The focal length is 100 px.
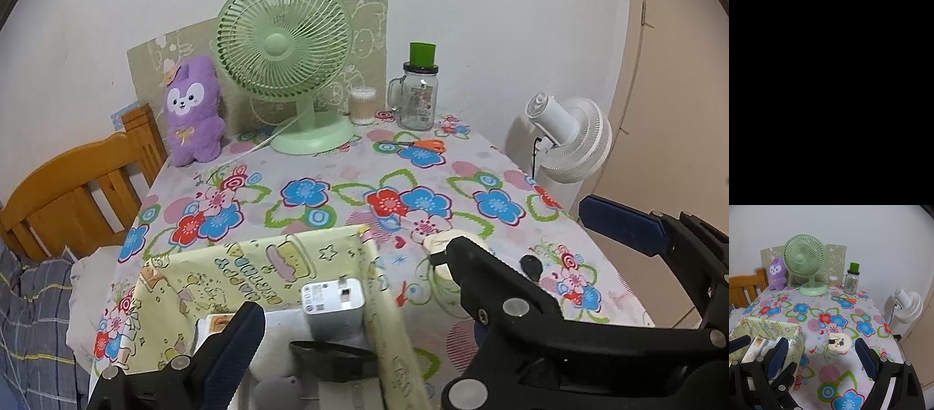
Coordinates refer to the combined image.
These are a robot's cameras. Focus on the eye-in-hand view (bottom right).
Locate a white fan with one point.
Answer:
(907, 306)

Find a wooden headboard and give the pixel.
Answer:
(737, 290)

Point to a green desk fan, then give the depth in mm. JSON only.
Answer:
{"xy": [806, 265], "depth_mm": 385}

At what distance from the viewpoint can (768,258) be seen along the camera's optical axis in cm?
51.0

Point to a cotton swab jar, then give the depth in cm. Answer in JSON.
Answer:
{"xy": [833, 282], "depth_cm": 58.7}

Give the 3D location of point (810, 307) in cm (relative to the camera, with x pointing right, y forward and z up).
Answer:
(-9.5, 43.5, 0.3)

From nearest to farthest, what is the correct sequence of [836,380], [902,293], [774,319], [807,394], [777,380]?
[777,380] < [807,394] < [836,380] < [774,319] < [902,293]

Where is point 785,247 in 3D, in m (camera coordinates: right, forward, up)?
(-0.203, 0.355, 0.285)

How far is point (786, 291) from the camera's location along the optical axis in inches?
21.28

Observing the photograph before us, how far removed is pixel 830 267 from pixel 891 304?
65.0cm

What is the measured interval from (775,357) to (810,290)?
476 millimetres

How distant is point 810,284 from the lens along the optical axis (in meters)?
0.544

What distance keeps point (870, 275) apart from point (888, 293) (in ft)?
0.851

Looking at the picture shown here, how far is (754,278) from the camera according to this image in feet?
1.733

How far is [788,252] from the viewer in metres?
0.353

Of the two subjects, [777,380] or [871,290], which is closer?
[777,380]

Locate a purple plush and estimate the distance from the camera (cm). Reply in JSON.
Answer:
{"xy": [777, 276], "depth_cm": 50.2}

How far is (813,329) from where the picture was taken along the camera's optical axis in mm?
327

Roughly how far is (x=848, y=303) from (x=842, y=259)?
0.996 ft

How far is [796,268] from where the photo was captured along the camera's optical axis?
39.9 cm

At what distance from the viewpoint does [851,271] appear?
50.3 centimetres

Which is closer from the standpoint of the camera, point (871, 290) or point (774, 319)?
point (774, 319)
